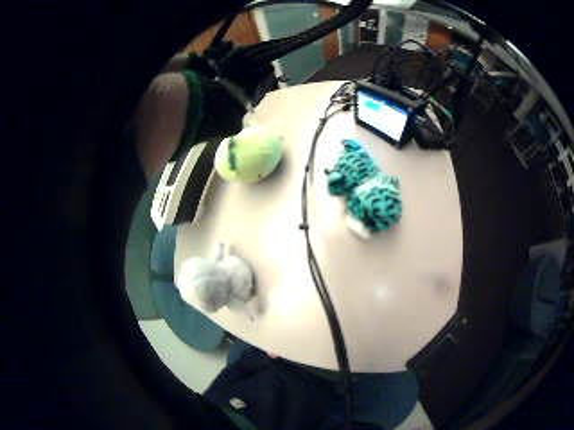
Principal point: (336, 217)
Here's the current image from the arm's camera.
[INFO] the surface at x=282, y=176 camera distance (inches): 10.6
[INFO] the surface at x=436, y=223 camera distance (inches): 9.3
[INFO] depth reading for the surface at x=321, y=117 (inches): 11.6
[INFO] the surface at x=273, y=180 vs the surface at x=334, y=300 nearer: surface at x=334, y=300
